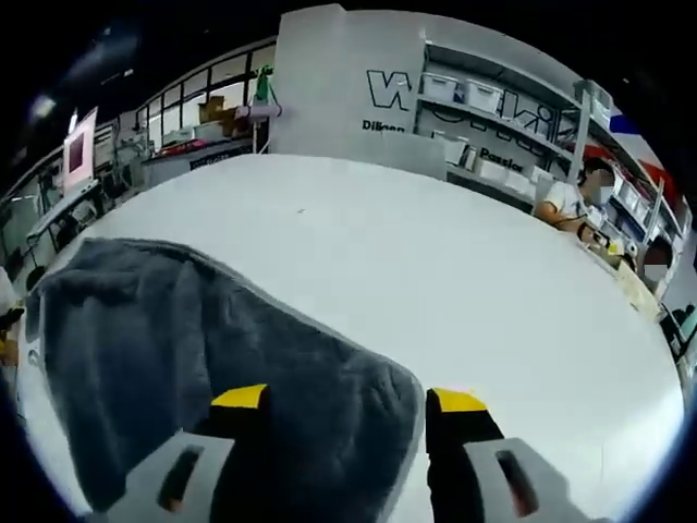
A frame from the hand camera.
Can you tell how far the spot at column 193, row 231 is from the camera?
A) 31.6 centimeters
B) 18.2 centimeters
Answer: A) 31.6 centimeters
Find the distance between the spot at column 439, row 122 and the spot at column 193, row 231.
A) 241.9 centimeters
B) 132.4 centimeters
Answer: A) 241.9 centimeters
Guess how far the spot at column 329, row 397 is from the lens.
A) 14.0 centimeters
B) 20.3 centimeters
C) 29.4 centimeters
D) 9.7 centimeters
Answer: A) 14.0 centimeters
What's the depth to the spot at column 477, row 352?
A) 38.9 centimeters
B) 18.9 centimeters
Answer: B) 18.9 centimeters
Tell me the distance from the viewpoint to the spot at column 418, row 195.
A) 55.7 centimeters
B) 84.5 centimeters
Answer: A) 55.7 centimeters
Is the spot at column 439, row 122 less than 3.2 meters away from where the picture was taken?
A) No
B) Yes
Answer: B) Yes
